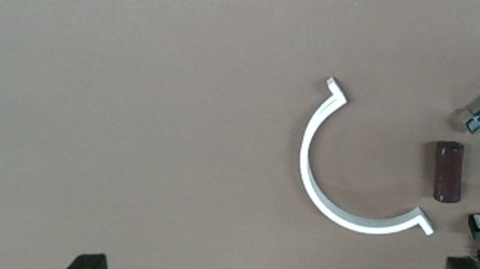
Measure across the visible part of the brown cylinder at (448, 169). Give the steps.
True size: about 6.5 cm
Endpoints: (446, 202), (450, 142)
Size in the image = sqrt((450 - 446)^2 + (202 - 142)^2) = 60 px
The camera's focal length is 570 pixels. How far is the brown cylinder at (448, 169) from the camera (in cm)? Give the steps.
Depth = focal length * true size / size in the image = 570 * 6.5 / 60 = 61.8 cm
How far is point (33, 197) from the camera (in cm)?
65.6
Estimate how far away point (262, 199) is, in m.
0.642
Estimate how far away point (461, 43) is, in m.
0.603
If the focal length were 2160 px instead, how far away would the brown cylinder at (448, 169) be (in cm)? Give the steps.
Depth = focal length * true size / size in the image = 2160 * 6.5 / 60 = 234.0 cm
